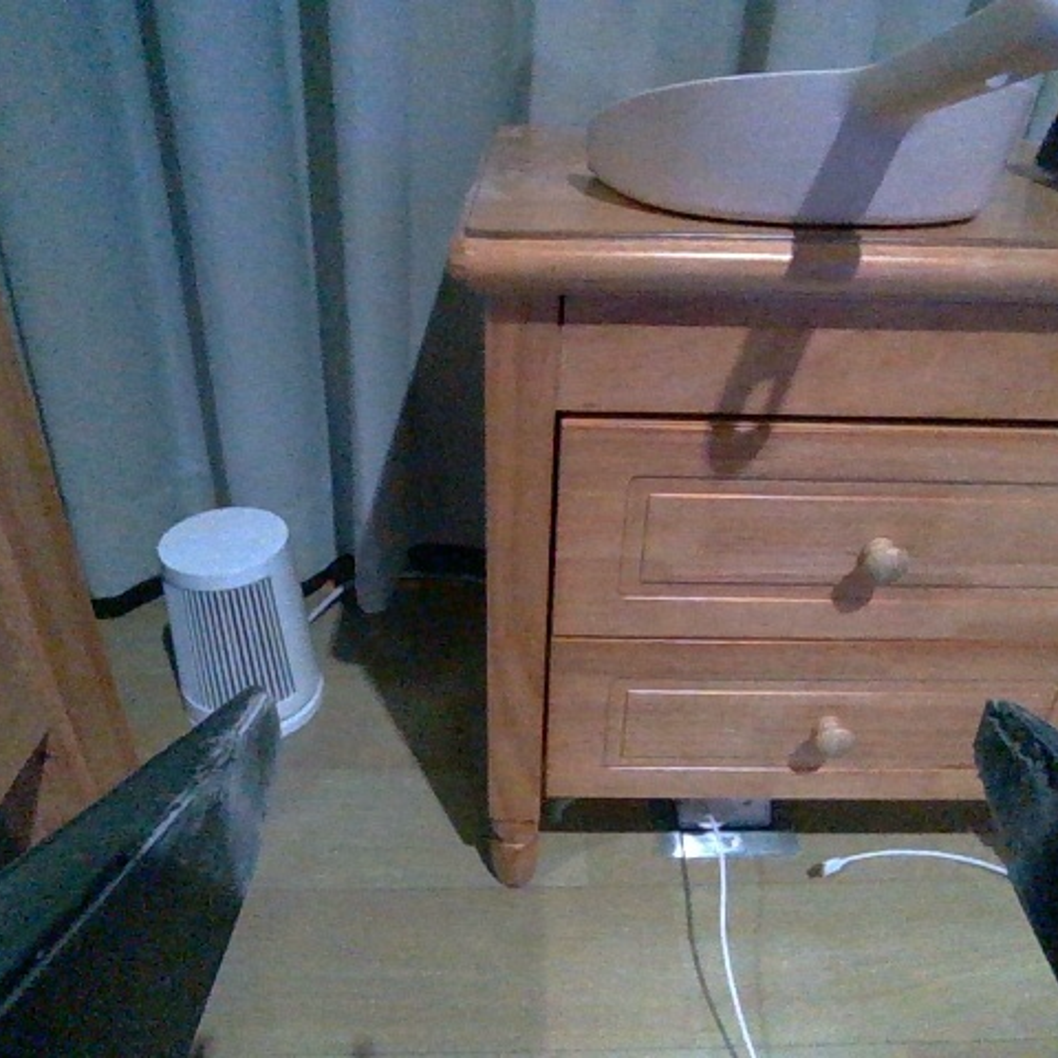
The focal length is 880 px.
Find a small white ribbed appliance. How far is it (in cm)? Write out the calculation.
Position in the image: (243, 620)
Endpoints: (169, 641), (305, 609)
Size in pixels = sqrt((305 - 169)^2 + (641 - 609)^2) = 140 px
True size: about 12.0 cm
Distance = focal length * true size / size in pixels = 880 * 12.0 / 140 = 75.4 cm
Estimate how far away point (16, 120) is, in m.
0.66
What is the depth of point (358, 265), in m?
0.73
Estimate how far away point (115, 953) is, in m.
0.07
